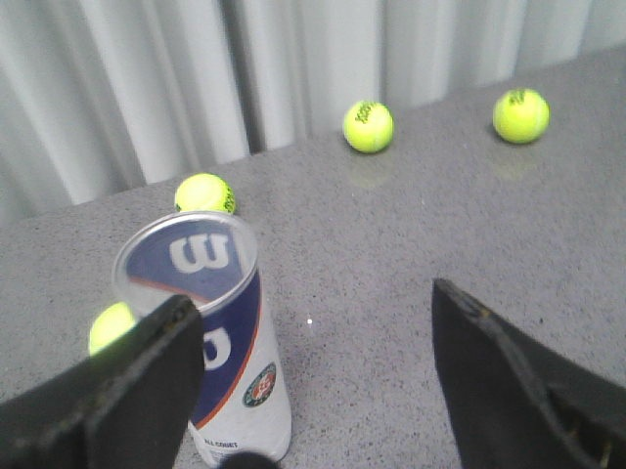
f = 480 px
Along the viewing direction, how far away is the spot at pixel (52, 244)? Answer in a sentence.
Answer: From the viewpoint of this photo, the spot at pixel (52, 244) is 578 mm away.
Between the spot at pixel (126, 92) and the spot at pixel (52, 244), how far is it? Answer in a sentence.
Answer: In the real scene, the spot at pixel (52, 244) and the spot at pixel (126, 92) are separated by 203 mm, point to point.
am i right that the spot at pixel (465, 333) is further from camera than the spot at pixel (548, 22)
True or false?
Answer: False.
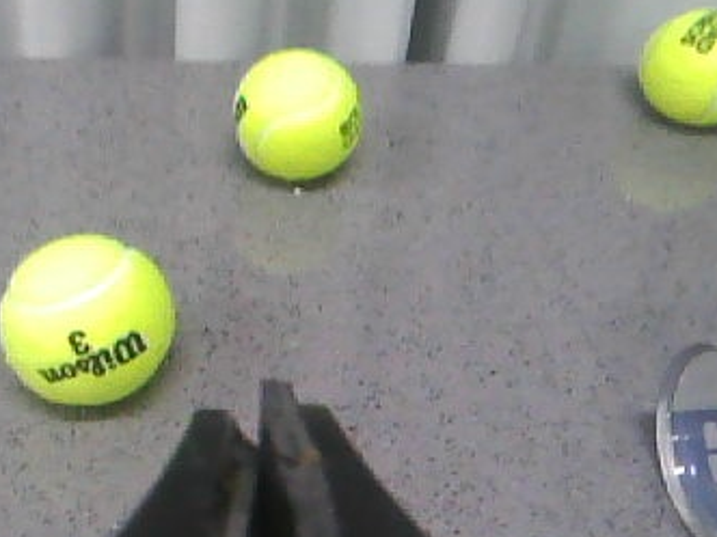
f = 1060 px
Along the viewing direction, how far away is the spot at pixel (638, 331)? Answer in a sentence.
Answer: From the viewpoint of this photo, the spot at pixel (638, 331) is 503 mm away.
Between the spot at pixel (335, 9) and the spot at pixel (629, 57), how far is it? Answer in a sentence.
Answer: In the real scene, the spot at pixel (629, 57) and the spot at pixel (335, 9) are separated by 199 mm, point to point.
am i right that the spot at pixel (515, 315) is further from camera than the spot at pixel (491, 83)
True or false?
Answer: False.
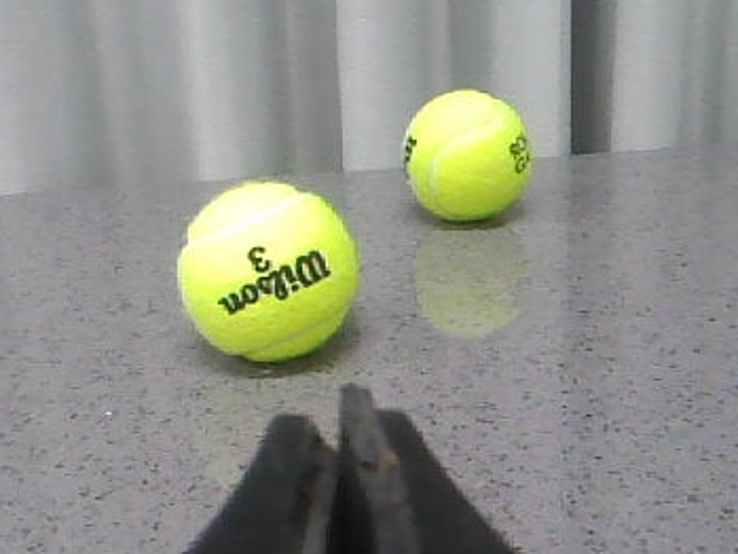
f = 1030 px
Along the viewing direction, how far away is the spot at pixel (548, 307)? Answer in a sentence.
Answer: From the viewpoint of this photo, the spot at pixel (548, 307) is 437 mm away.
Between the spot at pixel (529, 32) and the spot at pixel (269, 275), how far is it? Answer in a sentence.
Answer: In the real scene, the spot at pixel (269, 275) and the spot at pixel (529, 32) are separated by 355 mm, point to point.
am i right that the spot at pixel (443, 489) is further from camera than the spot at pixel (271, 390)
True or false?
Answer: False.
